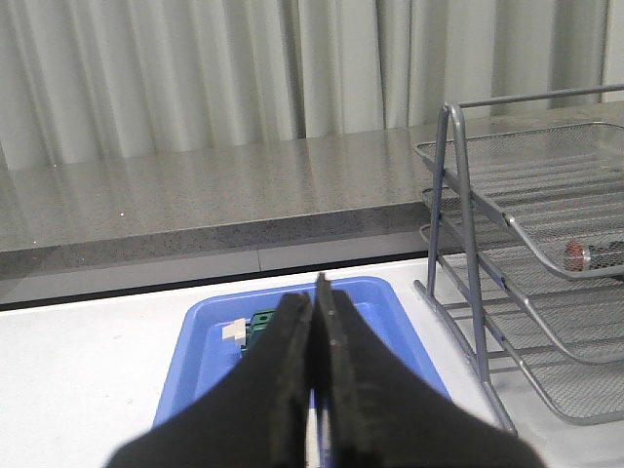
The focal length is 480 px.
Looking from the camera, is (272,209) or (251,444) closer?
(251,444)

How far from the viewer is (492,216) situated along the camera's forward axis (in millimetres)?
400

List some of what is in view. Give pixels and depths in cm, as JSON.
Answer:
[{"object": "tray", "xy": [385, 312], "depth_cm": 58.0}]

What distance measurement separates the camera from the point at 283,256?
740 mm

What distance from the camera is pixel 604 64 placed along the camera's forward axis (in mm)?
1156

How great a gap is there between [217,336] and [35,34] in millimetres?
901

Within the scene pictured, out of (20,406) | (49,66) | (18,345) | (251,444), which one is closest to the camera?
(251,444)

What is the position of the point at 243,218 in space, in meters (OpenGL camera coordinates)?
(-0.105, -0.010, -0.722)

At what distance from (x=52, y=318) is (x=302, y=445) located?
2.345 ft

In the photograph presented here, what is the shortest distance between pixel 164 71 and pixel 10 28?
360 millimetres

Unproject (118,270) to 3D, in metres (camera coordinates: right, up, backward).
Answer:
(-0.291, -0.087, -0.720)

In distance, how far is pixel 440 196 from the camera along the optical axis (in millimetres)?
529

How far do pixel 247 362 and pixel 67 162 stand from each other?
50.21 inches

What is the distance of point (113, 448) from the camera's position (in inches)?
17.46

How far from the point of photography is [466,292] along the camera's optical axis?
1.633ft

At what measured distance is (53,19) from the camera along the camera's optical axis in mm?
1097

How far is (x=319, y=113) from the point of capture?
1198 mm

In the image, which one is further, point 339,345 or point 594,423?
point 594,423
